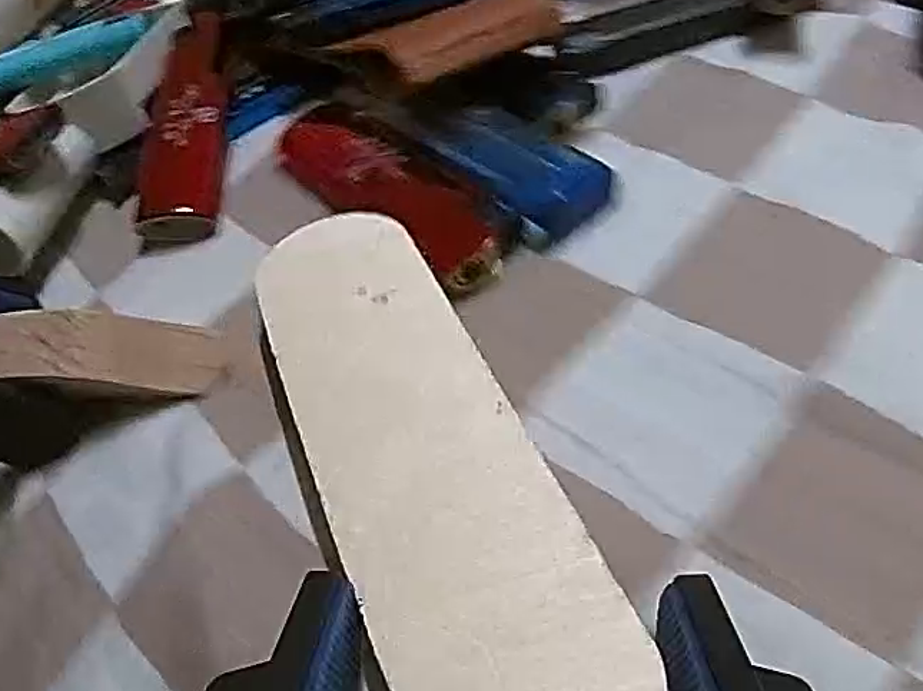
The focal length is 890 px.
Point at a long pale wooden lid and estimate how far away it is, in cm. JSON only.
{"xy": [444, 518], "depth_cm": 12.2}
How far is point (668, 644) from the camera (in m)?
0.109
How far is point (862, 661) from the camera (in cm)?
11.8
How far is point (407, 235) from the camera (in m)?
0.173
